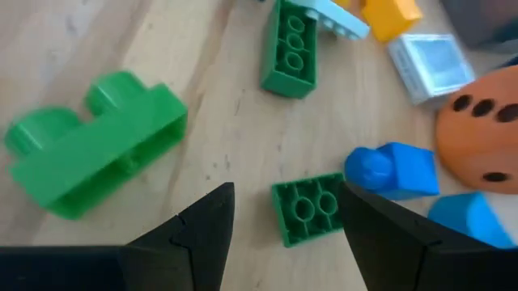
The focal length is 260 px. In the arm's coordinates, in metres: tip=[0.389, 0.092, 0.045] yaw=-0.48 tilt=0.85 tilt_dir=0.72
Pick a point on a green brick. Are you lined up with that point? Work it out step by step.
Green brick: pixel (306, 196)
Going straight down, the gripper lands at: (248, 210)
Gap right in the picture ≈ 0.027 m
Gap up in the picture ≈ 0.006 m
Picture right, in the arm's axes = (cos(yaw), sin(yaw)) = (cos(-0.48), sin(-0.48)) = (0.887, -0.462)
Picture up, in the arm's axes = (-sin(yaw), cos(yaw)) = (0.462, 0.887)
Move = gap right × picture right + gap up × picture up = 0.027 × (0.887, -0.462) + 0.006 × (0.462, 0.887) = (0.027, -0.007) m
Target = tip + move = (0.389, 0.092) + (0.027, -0.007) = (0.416, 0.085) m
Distance to move = √(0.027² + (-0.007)²) = 0.028 m
Lined up (within 0.02 m)? 0.028 ≥ 0.02, so no
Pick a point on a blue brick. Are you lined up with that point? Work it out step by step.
Blue brick: pixel (392, 169)
Going straight down, the gripper lands at: (248, 210)
Gap right in the picture ≈ 0.086 m
Gap up in the picture ≈ 0.027 m
Picture right, in the arm's axes = (cos(yaw), sin(yaw)) = (cos(-0.48), sin(-0.48)) = (0.887, -0.462)
Picture up, in the arm's axes = (-sin(yaw), cos(yaw)) = (0.462, 0.887)
Move = gap right × picture right + gap up × picture up = 0.086 × (0.887, -0.462) + 0.027 × (0.462, 0.887) = (0.089, -0.016) m
Target = tip + move = (0.389, 0.092) + (0.089, -0.016) = (0.478, 0.076) m
Distance to move = √(0.089² + (-0.016)²) = 0.090 m
Lined up (within 0.02 m)? 0.090 ≥ 0.02, so no
